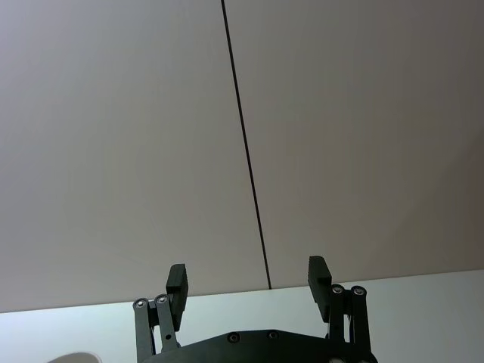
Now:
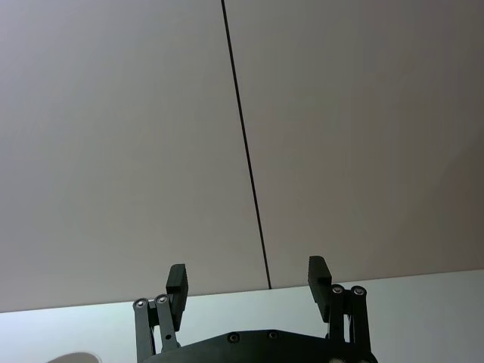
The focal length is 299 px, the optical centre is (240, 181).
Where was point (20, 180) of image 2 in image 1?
[20, 180]
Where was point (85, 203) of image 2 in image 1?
[85, 203]
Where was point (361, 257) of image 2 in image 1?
[361, 257]
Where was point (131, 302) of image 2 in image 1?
[131, 303]
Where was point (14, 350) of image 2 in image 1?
[15, 350]
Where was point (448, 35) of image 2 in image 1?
[447, 35]
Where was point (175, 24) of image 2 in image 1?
[175, 25]
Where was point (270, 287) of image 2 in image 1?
[270, 287]
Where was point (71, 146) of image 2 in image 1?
[71, 146]
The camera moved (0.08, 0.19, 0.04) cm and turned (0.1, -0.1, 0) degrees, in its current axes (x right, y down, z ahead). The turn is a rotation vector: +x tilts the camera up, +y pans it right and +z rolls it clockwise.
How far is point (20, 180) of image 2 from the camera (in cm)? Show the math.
Match in image 1: (20, 180)
Lens distortion: small
Corrected for the turn = (20, 180) rotated by (-0.1, 0.1, 0) degrees = (21, 181)
Shift in x = 21 - 20 = 1 px, too small to triangulate
Depth ~ 54.2 cm
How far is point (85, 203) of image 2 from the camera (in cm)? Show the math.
Match in image 1: (85, 203)
Lens distortion: small
Corrected for the turn = (85, 203) rotated by (-0.1, 0.1, 0) degrees = (86, 204)
Shift in x = 86 - 85 = 1 px, too small to triangulate
Depth ~ 54.5 cm
